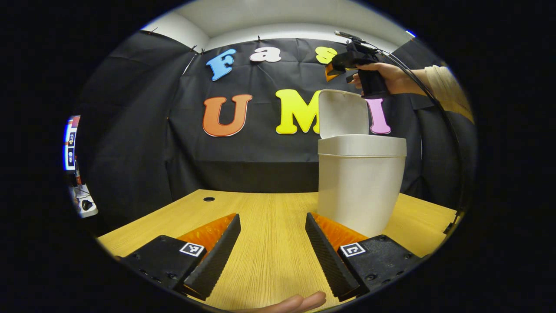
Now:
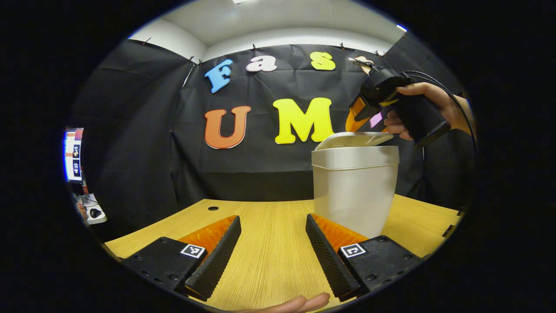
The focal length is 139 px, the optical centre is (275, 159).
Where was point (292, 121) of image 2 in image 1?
[295, 111]
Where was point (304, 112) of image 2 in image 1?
[307, 103]
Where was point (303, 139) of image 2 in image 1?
[305, 130]
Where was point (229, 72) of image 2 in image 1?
[231, 61]
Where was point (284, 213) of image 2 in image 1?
[284, 205]
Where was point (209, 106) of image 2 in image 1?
[209, 94]
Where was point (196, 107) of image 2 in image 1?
[196, 94]
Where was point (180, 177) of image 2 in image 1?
[175, 166]
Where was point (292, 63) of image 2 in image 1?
[297, 56]
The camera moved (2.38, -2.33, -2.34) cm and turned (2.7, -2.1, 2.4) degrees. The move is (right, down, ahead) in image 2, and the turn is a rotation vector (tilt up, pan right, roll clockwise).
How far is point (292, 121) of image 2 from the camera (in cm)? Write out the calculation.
Match in image 1: (295, 111)
Lens distortion: too large to triangulate
Depth ≈ 71.3 cm
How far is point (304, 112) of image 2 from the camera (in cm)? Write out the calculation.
Match in image 1: (307, 103)
Lens distortion: too large to triangulate
Depth ≈ 71.8 cm
